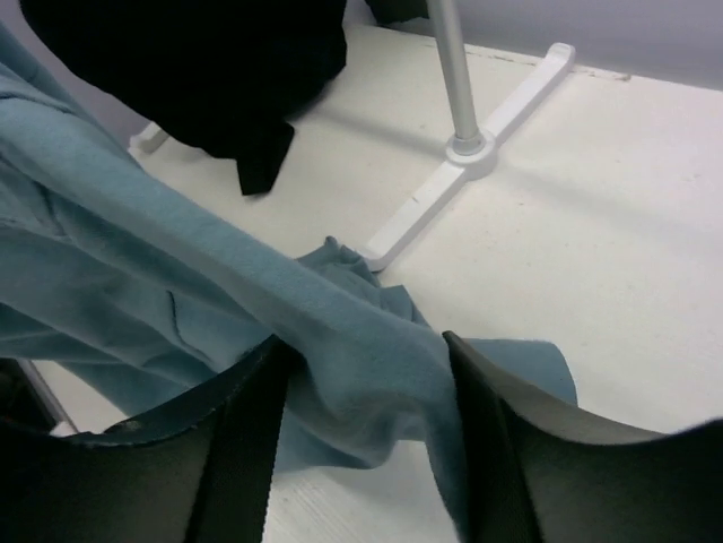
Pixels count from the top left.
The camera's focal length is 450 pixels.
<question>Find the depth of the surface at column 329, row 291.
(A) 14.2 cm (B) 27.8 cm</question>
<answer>A</answer>
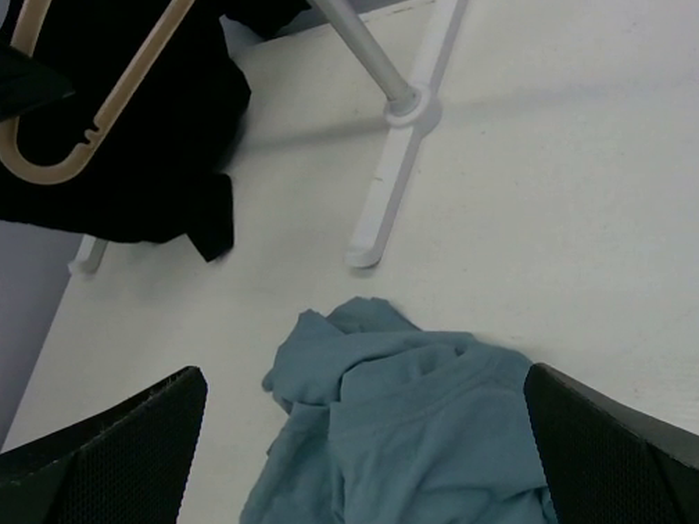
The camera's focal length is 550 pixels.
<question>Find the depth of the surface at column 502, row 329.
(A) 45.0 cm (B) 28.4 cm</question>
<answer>A</answer>
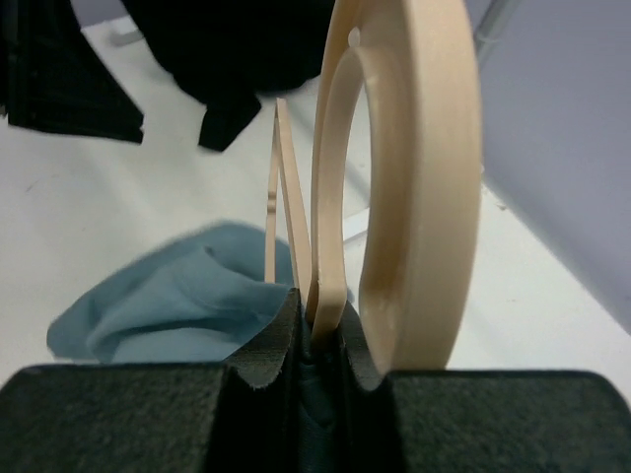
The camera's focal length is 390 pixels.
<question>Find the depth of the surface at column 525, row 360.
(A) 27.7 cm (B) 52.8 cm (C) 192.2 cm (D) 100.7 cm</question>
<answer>B</answer>
